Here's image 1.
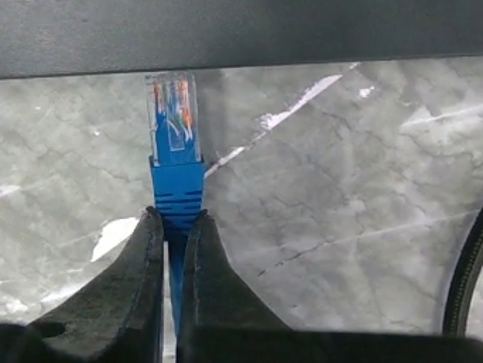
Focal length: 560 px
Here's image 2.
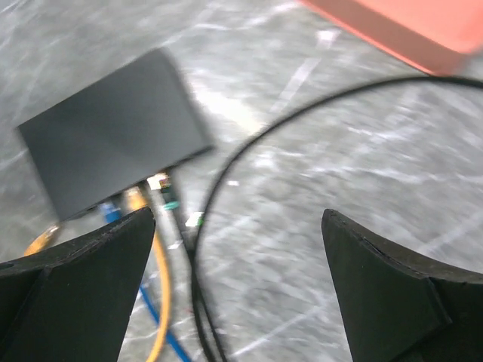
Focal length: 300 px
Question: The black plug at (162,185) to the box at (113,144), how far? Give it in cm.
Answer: 5.6 cm

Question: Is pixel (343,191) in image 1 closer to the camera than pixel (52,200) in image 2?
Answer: Yep

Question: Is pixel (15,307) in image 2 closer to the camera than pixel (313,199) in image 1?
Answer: Yep

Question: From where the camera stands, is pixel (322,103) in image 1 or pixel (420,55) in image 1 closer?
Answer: Pixel (420,55) in image 1

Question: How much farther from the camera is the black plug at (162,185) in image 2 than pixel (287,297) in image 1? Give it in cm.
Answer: 10.5 cm

